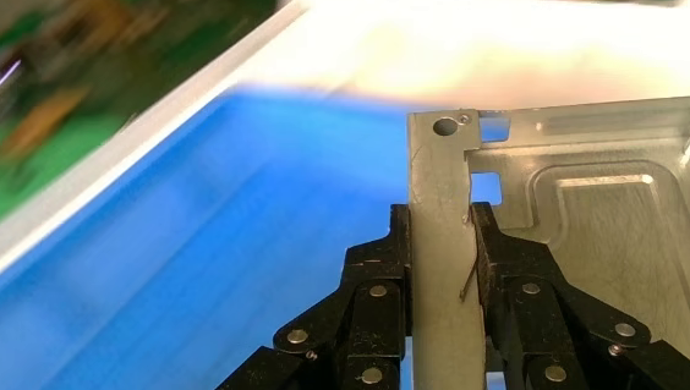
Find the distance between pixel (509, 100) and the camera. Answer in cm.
46.9 centimetres.
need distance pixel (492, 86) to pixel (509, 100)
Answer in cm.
2.9 centimetres.
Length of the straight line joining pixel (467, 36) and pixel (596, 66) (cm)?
14.2 centimetres.
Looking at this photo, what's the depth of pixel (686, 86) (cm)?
42.7 centimetres.
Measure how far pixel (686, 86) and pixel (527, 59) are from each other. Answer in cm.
14.3 centimetres.
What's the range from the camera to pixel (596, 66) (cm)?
47.0 centimetres.
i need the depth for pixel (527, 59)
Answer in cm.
50.3 centimetres.
